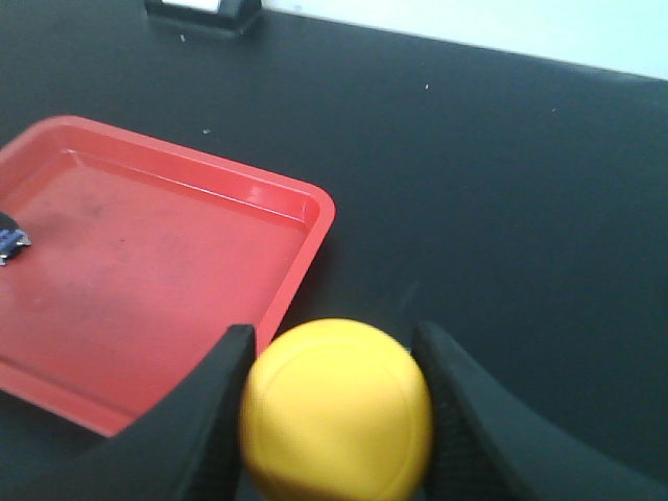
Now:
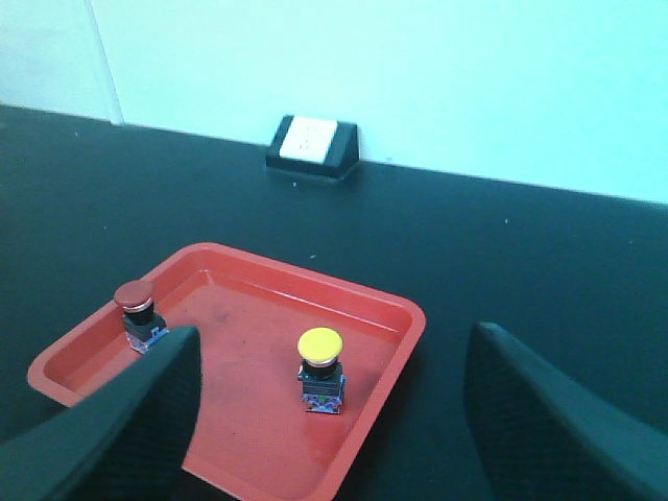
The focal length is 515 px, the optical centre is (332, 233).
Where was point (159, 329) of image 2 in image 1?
[9, 231]
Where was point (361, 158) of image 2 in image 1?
[264, 5]
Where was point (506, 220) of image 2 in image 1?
[427, 86]
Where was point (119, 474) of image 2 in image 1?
on the gripper
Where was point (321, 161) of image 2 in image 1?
[215, 8]
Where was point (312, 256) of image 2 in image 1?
[205, 131]
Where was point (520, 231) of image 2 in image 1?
[441, 98]
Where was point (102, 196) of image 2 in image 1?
out of view
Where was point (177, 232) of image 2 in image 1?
[33, 100]
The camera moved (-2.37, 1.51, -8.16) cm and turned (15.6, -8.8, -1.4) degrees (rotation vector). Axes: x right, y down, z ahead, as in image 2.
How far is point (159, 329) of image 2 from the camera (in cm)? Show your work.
Same point in image 1: (9, 231)
Lens distortion: small
Without the rotation = (9, 231) rotated by (-15.6, 8.8, 1.4) degrees = (101, 363)
Disparity in x = 101 - 159 = -58 px
Pixels from centre = 101 - 332 = -231 px
Depth = (focal length × move right - pixels from centre × move ahead) / disparity = (515 × (-2.37) - (-231) × (-8.16)) / (-58) = (-1220.55 - 1884.96) / (-58) = -3105.51 / (-58) = 53.5 cm
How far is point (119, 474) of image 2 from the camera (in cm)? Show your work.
Same point in image 1: it moves with the camera, so can't triangulate
Depth ≈ 7.8 cm
